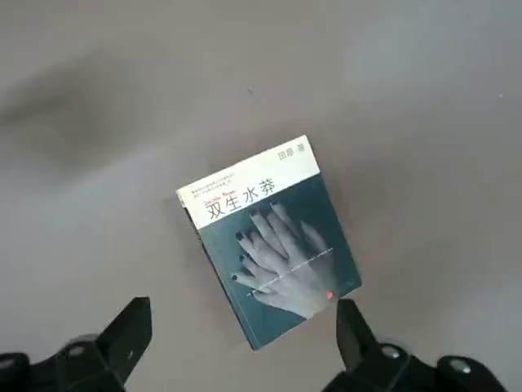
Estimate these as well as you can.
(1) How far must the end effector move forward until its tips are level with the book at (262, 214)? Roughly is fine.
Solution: Approx. 0.22 meters.
